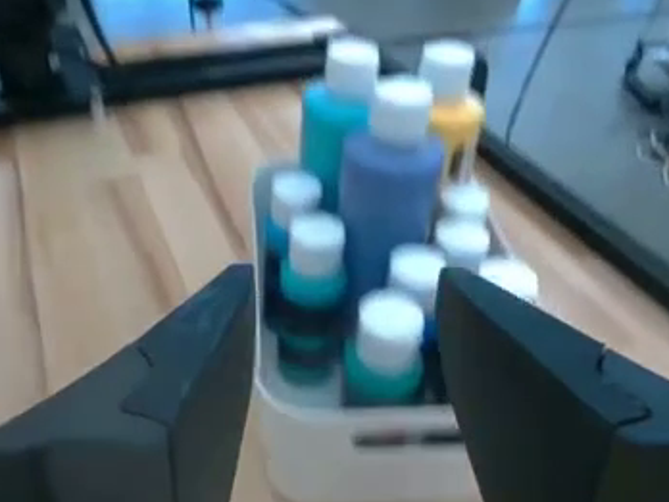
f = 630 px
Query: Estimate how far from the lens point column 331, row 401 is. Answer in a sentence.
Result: From the viewpoint of this photo, point column 331, row 401 is 34.8 centimetres away.
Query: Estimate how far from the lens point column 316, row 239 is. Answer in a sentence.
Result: From the viewpoint of this photo, point column 316, row 239 is 29.9 centimetres away.
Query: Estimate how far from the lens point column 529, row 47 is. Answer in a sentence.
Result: From the viewpoint of this photo, point column 529, row 47 is 319.8 centimetres away.
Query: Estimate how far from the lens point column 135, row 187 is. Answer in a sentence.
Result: From the viewpoint of this photo, point column 135, row 187 is 49.8 centimetres away.
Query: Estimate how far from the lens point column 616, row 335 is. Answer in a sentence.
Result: From the viewpoint of this photo, point column 616, row 335 is 41.3 centimetres away.
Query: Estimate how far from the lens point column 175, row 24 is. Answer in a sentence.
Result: From the viewpoint of this photo, point column 175, row 24 is 308.7 centimetres away.
